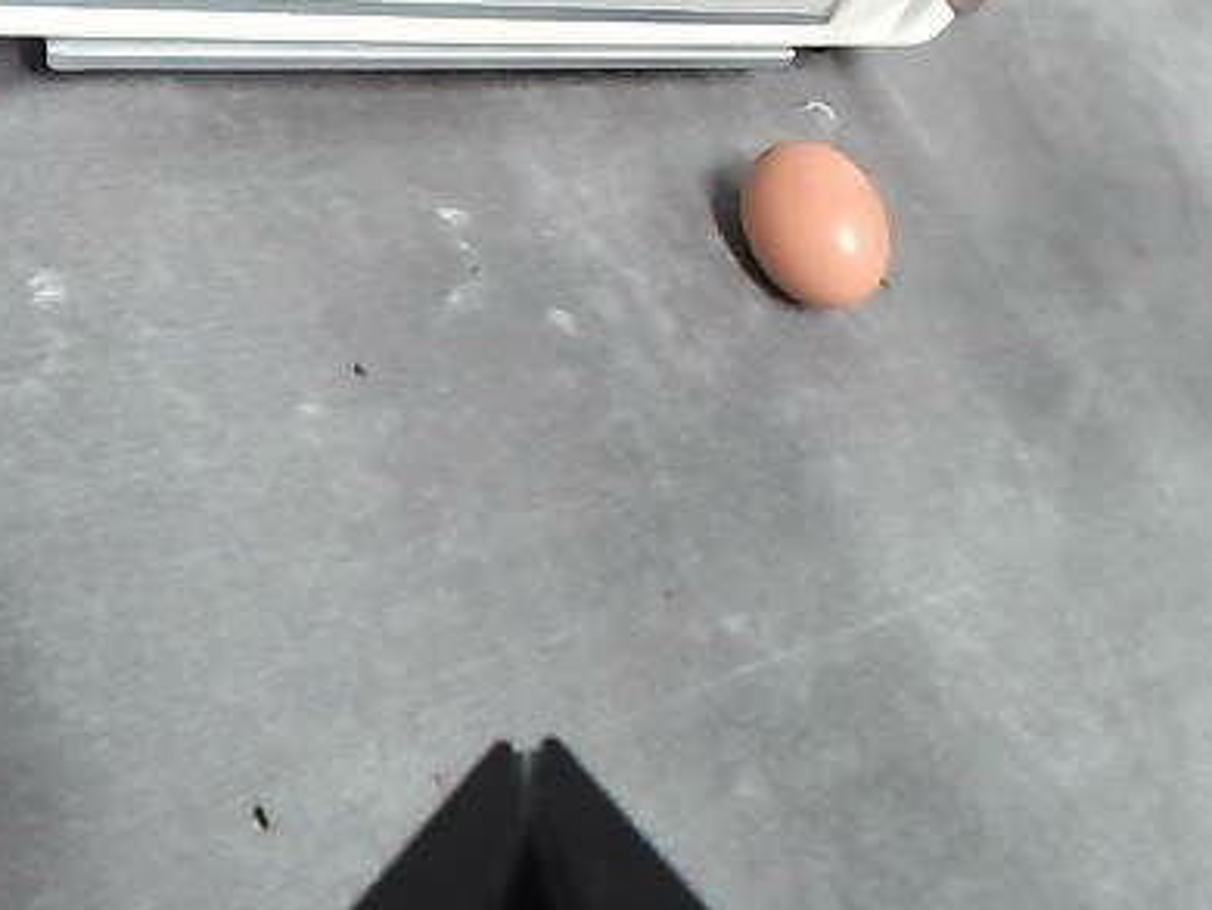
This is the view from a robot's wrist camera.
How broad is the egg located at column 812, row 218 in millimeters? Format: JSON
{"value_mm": 57}
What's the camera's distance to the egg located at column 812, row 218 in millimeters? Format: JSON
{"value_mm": 452}
